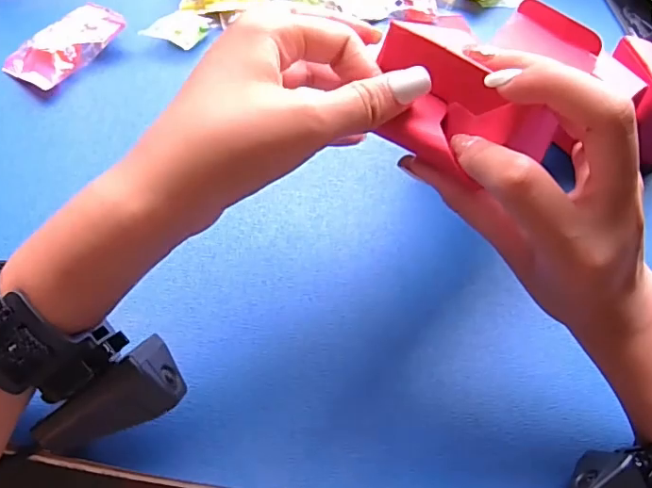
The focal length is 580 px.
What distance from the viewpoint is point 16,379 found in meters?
0.194

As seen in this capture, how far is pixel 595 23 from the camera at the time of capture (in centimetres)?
52.4

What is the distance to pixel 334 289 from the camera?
31.7 cm

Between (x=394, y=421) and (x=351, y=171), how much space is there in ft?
0.520

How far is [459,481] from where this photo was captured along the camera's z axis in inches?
10.49

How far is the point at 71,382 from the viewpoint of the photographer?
0.218 m

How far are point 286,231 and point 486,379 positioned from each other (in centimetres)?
14.0

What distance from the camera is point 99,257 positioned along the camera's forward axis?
191 millimetres

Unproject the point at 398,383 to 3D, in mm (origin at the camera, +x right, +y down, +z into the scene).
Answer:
(38, 71, 291)

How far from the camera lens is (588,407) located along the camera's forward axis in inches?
11.63

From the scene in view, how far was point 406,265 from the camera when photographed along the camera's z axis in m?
0.331

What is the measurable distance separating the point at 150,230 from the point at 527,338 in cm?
22.1

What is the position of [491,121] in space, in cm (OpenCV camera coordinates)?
(6.4, -4.7, 21.5)

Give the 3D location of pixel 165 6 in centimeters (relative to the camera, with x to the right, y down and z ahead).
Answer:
(-12.9, -20.4, 45.2)

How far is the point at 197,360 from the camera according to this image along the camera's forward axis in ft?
0.930

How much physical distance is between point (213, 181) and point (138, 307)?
130 millimetres
